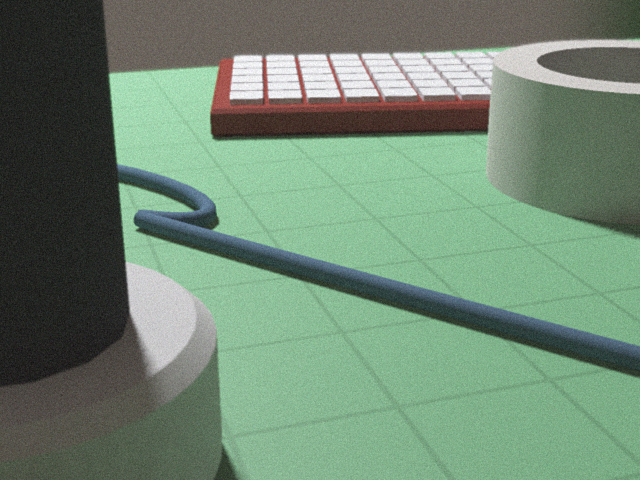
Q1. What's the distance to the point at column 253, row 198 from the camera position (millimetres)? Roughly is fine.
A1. 374

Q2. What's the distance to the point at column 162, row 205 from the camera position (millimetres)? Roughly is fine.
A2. 367

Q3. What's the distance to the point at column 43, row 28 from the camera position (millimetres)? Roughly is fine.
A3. 155

